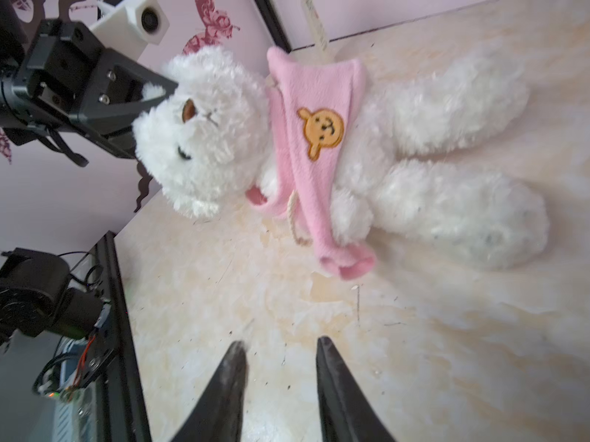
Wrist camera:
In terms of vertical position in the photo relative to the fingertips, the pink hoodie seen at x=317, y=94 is further up.
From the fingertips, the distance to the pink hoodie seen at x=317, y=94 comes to 16.4 centimeters.
